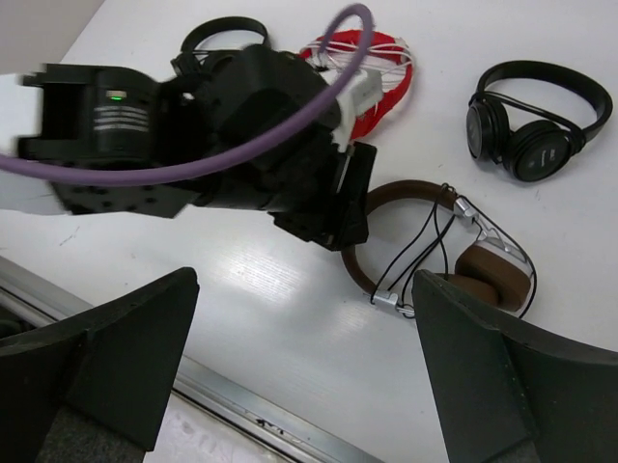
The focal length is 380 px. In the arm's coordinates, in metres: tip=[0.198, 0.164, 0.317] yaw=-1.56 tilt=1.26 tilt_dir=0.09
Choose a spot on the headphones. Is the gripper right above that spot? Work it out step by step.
Headphones: pixel (533, 151)
Going straight down, the gripper lands at: (380, 345)
Error right in the picture: about 0.182 m
Error up in the picture: about 0.193 m
Picture right, in the arm's axes = (cos(yaw), sin(yaw)) = (cos(-1.56), sin(-1.56)) = (0.011, -1.000)
Picture up, in the arm's axes = (-sin(yaw), cos(yaw)) = (1.000, 0.011)
Move = error right * picture right + error up * picture up = 0.182 * (0.011, -1.000) + 0.193 * (1.000, 0.011) = (0.195, -0.180) m
Goal = tip + move = (0.198, 0.164) + (0.195, -0.180) = (0.393, -0.016) m
Length of the move = sqrt(0.195^2 + (-0.180)^2) = 0.265 m
Lined up (within 0.02 m)? 0.265 >= 0.02, so no
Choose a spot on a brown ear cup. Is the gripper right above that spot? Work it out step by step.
Brown ear cup: pixel (479, 264)
Going straight down, the gripper lands at: (380, 345)
Error right in the picture: about 0.106 m
Error up in the picture: about 0.066 m
Picture right, in the arm's axes = (cos(yaw), sin(yaw)) = (cos(-1.56), sin(-1.56)) = (0.011, -1.000)
Picture up, in the arm's axes = (-sin(yaw), cos(yaw)) = (1.000, 0.011)
Move = error right * picture right + error up * picture up = 0.106 * (0.011, -1.000) + 0.066 * (1.000, 0.011) = (0.067, -0.105) m
Goal = tip + move = (0.198, 0.164) + (0.067, -0.105) = (0.265, 0.059) m
Length of the move = sqrt(0.067^2 + (-0.105)^2) = 0.125 m
Lined up (within 0.02 m)? 0.125 >= 0.02, so no
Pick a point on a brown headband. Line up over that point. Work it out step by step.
Brown headband: pixel (387, 193)
Going straight down, the gripper lands at: (380, 345)
Error right in the picture: about 0.022 m
Error up in the picture: about 0.174 m
Picture right, in the arm's axes = (cos(yaw), sin(yaw)) = (cos(-1.56), sin(-1.56)) = (0.011, -1.000)
Picture up, in the arm's axes = (-sin(yaw), cos(yaw)) = (1.000, 0.011)
Move = error right * picture right + error up * picture up = 0.022 * (0.011, -1.000) + 0.174 * (1.000, 0.011) = (0.174, -0.020) m
Goal = tip + move = (0.198, 0.164) + (0.174, -0.020) = (0.372, 0.144) m
Length of the move = sqrt(0.174^2 + (-0.020)^2) = 0.175 m
Lined up already (within 0.02 m)? 0.175 >= 0.02, so no
